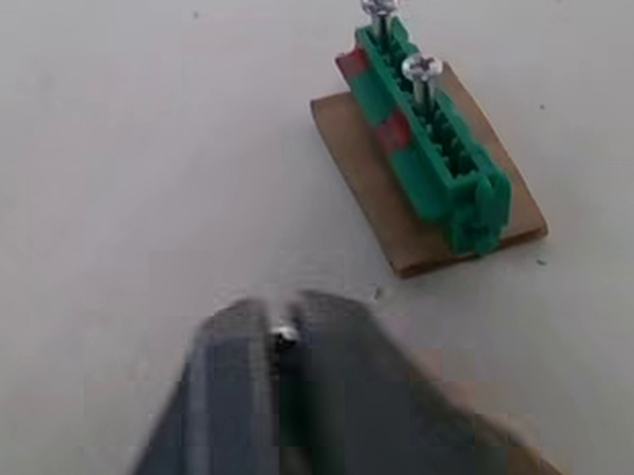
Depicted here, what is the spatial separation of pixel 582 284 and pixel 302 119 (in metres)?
0.060

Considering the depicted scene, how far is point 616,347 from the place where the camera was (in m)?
0.121

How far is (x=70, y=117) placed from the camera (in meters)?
0.163

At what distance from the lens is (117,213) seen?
14.5cm

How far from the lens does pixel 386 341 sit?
92mm

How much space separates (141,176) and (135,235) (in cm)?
1.5

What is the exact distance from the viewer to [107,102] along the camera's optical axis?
16.5cm

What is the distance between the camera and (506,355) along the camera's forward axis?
4.75 inches

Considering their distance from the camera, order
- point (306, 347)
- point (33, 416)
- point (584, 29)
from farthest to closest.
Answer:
point (584, 29) > point (33, 416) > point (306, 347)

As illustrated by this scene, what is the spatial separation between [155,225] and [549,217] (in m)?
0.067

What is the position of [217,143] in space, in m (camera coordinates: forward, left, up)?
(0.155, 0.019, 0.018)

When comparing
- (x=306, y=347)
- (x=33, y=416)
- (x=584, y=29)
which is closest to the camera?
(x=306, y=347)

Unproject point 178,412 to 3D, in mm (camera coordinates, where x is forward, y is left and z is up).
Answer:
(81, 14, -18)

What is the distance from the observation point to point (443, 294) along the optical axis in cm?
12.9

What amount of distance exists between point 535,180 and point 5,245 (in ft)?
0.311

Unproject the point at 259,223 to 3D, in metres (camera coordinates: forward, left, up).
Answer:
(0.142, 0.010, 0.002)

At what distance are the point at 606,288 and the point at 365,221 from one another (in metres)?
0.039

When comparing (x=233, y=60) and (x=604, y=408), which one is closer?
(x=604, y=408)

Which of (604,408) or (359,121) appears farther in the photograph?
(359,121)

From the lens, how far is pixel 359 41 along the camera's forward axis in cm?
14.3

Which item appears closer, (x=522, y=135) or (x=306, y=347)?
(x=306, y=347)

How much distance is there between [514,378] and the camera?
11.8 centimetres
